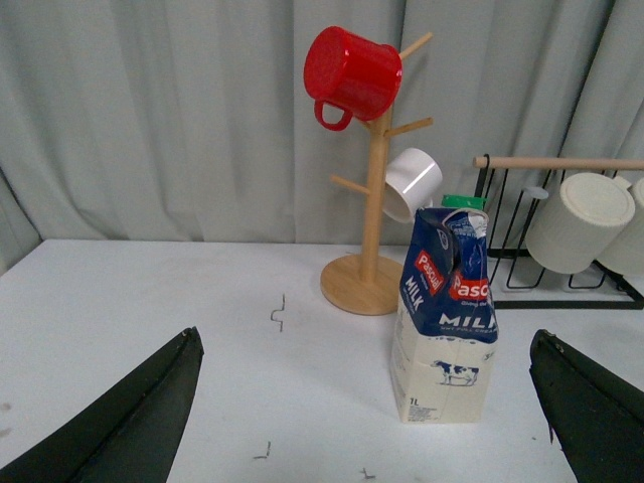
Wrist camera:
### How far is point (95, 255) from me, looking through this camera in centimetres?
59.4

### Assess if point (370, 333) is at a larger distance from the camera than point (280, 196).
no

### How far does point (496, 46) lie from the point of view of this shot in centimetres?
46.4

### closest to cam between point (352, 440) and point (112, 308)?
point (352, 440)

### From this vantage point, how far off is point (281, 371) in centimetres?
41.4

### Between point (496, 46) and point (112, 308), how far is it in centimetres?
55.8

